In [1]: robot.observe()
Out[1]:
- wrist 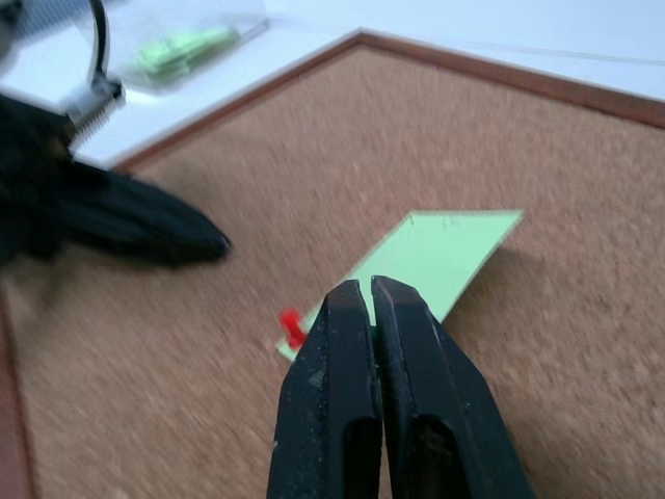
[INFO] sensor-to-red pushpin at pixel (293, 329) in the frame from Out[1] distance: 13.0 centimetres
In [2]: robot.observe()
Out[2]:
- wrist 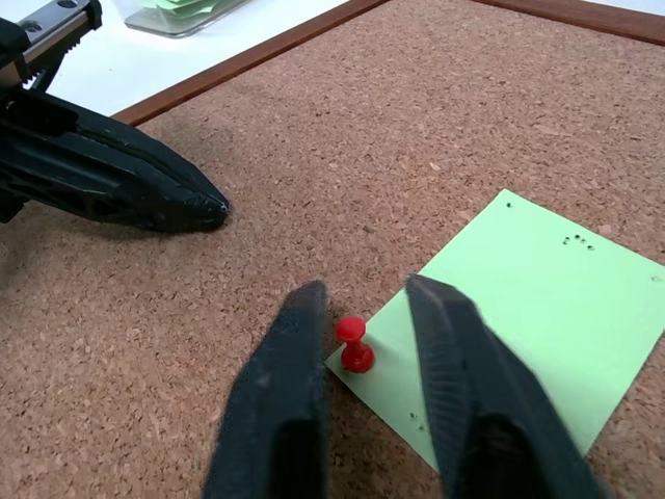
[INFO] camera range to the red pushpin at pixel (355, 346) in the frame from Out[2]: 9.1 centimetres
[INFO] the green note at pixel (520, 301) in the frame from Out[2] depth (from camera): 10.1 centimetres
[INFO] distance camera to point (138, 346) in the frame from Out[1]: 15.2 centimetres
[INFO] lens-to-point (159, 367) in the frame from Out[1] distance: 14.3 centimetres
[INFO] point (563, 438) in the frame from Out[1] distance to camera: 10.3 centimetres
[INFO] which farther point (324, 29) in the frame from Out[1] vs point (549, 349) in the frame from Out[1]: Point (324, 29) in the frame from Out[1]
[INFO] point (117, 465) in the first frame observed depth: 12.3 centimetres
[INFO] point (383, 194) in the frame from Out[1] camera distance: 18.0 centimetres
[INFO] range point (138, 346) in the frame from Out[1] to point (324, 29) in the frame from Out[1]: 31.6 centimetres
